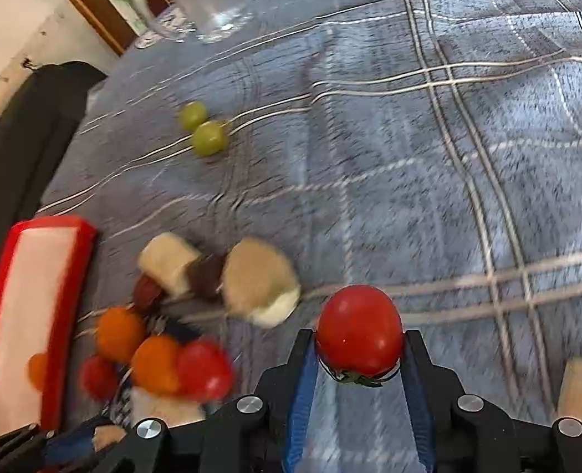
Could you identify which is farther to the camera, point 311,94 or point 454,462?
point 311,94

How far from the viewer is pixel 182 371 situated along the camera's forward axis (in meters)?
0.160

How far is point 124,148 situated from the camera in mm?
328

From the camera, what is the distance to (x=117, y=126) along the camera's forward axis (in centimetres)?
36.8

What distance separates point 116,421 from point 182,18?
560mm

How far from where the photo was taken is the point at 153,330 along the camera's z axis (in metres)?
0.209

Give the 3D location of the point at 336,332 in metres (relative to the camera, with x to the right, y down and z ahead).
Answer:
(0.014, 0.031, 0.104)

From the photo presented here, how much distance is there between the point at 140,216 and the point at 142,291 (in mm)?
78

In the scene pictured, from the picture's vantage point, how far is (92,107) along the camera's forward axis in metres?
0.462

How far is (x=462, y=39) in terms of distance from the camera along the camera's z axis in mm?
206

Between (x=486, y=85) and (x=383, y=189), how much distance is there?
0.104 metres

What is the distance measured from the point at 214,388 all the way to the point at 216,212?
0.102m

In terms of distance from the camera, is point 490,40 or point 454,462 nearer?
point 454,462

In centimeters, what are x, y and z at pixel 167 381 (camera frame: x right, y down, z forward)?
(-6.9, 7.5, 16.3)

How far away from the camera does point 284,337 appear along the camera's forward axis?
0.542 feet

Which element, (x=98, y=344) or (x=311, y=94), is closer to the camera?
(x=98, y=344)

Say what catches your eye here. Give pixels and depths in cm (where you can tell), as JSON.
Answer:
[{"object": "dark chair", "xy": [15, 181]}, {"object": "red cherry tomato", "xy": [360, 331], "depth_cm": 10.2}]

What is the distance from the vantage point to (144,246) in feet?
0.809
